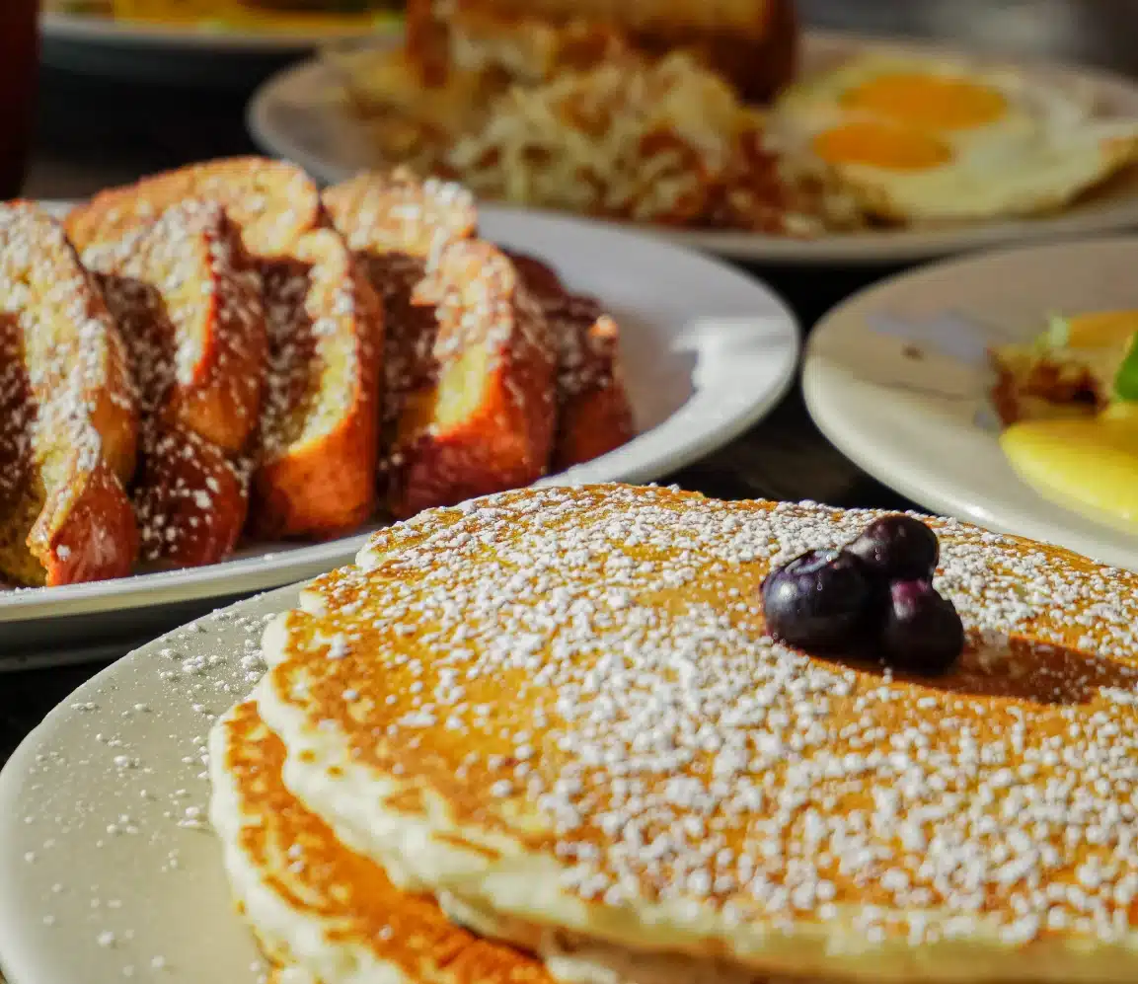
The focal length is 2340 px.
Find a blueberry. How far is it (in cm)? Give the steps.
Position in the image: (818, 601)
Edge pixels: (763, 606), (872, 595)
Span in the image = sqrt((872 - 763)^2 + (606 - 595)^2) = 110 px
Physical span: about 1.6 cm
Distance = focal length * physical span / span in the image = 2340 * 1.6 / 110 = 34.0 cm
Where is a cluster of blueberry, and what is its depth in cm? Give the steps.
Position in the image: (869, 598)
Edge pixels: (761, 589), (954, 608)
Span in the image = sqrt((954 - 761)^2 + (608 - 589)^2) = 194 px
Physical span: about 2.8 cm
Distance = focal length * physical span / span in the image = 2340 * 2.8 / 194 = 33.8 cm
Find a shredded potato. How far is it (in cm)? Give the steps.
Position in the image: (600, 143)
Edge pixels: (354, 98), (855, 211)
Span in the image = sqrt((855 - 354)^2 + (211 - 98)^2) = 514 px
Physical span: about 14.0 cm
Distance = focal length * physical span / span in the image = 2340 * 14.0 / 514 = 63.7 cm
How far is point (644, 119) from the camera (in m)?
0.633
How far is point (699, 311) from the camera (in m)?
0.505
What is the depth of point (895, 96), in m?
0.729
